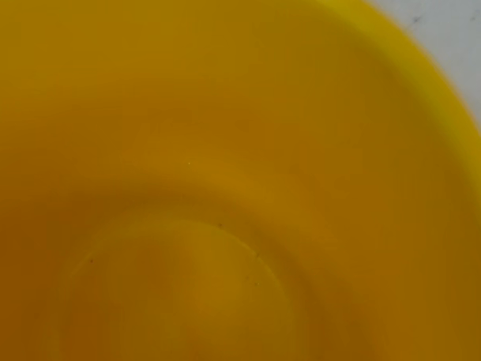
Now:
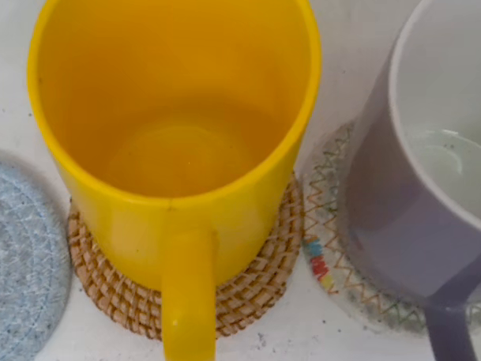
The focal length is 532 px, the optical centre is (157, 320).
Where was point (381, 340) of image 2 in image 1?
out of view
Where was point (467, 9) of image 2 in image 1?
out of view
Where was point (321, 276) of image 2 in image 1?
out of view
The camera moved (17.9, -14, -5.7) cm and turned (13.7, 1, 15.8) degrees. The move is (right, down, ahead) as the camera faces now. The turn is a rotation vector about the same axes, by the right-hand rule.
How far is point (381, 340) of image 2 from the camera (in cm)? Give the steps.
Match in image 1: out of view, so can't triangulate
Depth by eye ~ 22.9 cm
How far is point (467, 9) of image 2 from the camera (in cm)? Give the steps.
Match in image 1: out of view, so can't triangulate
Depth by eye ~ 16.4 cm
